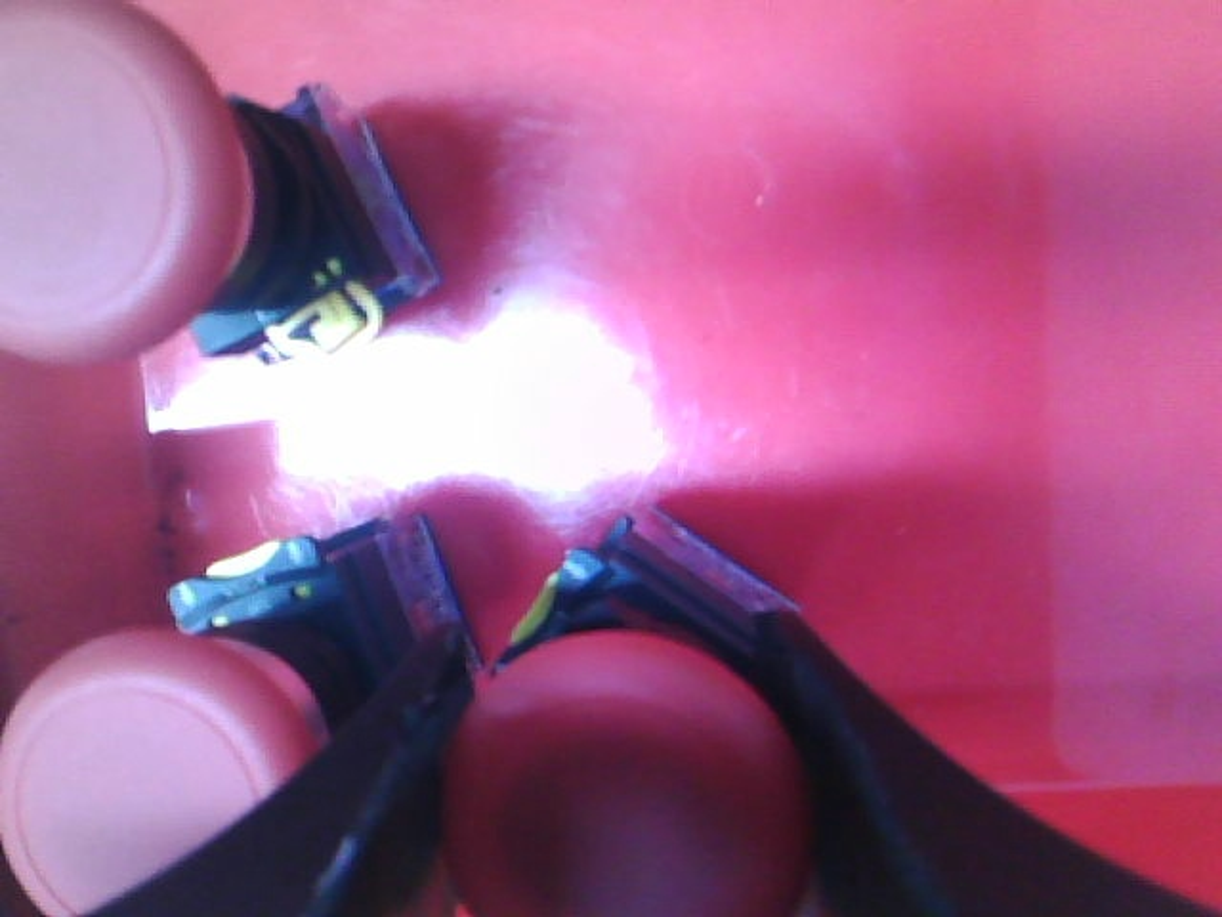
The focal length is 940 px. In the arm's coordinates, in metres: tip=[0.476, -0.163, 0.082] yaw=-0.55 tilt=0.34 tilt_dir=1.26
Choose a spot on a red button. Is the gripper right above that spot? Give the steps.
Red button: at (627, 776)
Spot straight below the gripper: (628, 694)
Offset right in the picture: about 0.002 m
Offset up in the picture: about 0.002 m
Picture right, in the arm's axes = (cos(yaw), sin(yaw)) = (cos(-0.55), sin(-0.55)) = (0.853, -0.523)
Picture up, in the arm's axes = (-sin(yaw), cos(yaw)) = (0.523, 0.853)
Move = offset right * picture right + offset up * picture up = 0.002 * (0.853, -0.523) + 0.002 * (0.523, 0.853) = (0.003, 0.001) m
Goal = tip + move = (0.476, -0.163) + (0.003, 0.001) = (0.479, -0.162) m
Distance to move = sqrt(0.003^2 + 0.001^2) = 0.003 m
Lined up (within 0.02 m)? 0.003 < 0.02, so yes
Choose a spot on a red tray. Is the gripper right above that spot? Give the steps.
Red tray: at (915, 287)
Spot straight below the gripper: (628, 694)
Offset right in the picture: about 0.047 m
Offset up in the picture: about 0.056 m
Picture right, in the arm's axes = (cos(yaw), sin(yaw)) = (cos(-0.55), sin(-0.55)) = (0.853, -0.523)
Picture up, in the arm's axes = (-sin(yaw), cos(yaw)) = (0.523, 0.853)
Move = offset right * picture right + offset up * picture up = 0.047 * (0.853, -0.523) + 0.056 * (0.523, 0.853) = (0.069, 0.023) m
Goal = tip + move = (0.476, -0.163) + (0.069, 0.023) = (0.545, -0.140) m
Distance to move = sqrt(0.069^2 + 0.023^2) = 0.073 m
Lined up (within 0.02 m)? 0.073 >= 0.02, so no
